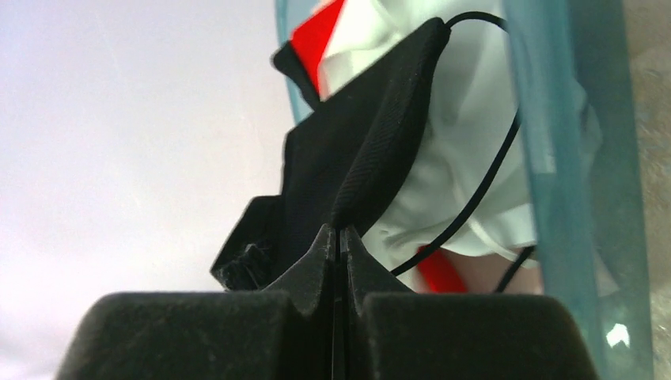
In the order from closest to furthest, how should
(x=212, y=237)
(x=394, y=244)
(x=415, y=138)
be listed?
(x=415, y=138) < (x=394, y=244) < (x=212, y=237)

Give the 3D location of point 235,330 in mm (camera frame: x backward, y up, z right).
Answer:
(-32, -13, -10)

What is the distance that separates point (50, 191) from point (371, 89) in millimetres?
509

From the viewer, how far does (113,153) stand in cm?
45.4

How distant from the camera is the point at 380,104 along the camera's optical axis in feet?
0.52

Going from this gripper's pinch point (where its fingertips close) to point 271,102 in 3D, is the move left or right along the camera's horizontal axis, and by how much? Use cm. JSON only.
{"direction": "left", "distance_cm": 9.8}

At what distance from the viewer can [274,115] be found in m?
0.50

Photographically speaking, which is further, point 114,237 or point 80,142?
point 114,237

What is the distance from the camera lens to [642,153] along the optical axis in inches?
5.57

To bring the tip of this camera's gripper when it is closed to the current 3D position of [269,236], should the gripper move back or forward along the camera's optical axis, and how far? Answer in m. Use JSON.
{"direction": "forward", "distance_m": 0.070}

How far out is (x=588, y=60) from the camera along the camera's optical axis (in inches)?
5.87

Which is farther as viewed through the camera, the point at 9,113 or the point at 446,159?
the point at 9,113

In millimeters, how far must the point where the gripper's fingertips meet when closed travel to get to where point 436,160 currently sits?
55

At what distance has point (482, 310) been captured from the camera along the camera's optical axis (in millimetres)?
33

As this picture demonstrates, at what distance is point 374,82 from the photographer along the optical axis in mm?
164

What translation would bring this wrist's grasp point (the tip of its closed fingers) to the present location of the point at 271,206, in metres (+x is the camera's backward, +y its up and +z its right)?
(-0.078, 0.008, -0.045)

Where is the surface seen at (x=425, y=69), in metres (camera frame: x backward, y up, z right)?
(-0.140, 0.052, 0.034)

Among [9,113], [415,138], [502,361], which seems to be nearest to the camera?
[502,361]

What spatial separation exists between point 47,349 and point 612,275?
98.9 cm

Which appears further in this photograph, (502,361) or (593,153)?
(593,153)

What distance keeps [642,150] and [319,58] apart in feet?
0.52

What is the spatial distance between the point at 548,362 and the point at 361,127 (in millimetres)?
143

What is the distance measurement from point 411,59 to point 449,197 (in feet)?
0.21

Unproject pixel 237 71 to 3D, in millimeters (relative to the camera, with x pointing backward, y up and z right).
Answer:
(-434, 158, -132)

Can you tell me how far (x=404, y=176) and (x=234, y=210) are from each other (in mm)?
521

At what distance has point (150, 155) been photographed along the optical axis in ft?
1.57

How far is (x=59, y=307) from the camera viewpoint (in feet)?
2.11
